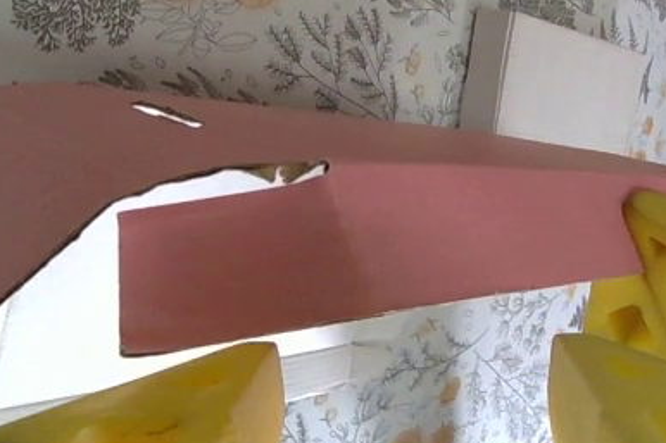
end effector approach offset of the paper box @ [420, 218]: 29 mm
